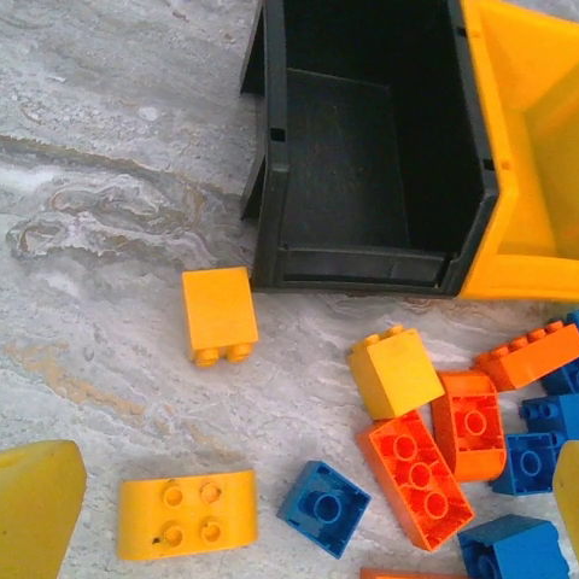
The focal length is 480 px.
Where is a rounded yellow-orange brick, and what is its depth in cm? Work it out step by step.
Pixel: (186, 515)
Edges: (118, 522), (255, 509)
Apparent span = sqrt((255 - 118)^2 + (522 - 509)^2) = 138 px
Physical span: about 6.0 cm
Distance from the camera = focal length * physical span / apparent span = 480 * 6.0 / 138 = 20.9 cm
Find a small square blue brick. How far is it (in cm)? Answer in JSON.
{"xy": [325, 507], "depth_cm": 22.8}
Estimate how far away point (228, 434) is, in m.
0.240
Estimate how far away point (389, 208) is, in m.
0.311
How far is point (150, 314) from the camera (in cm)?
24.7
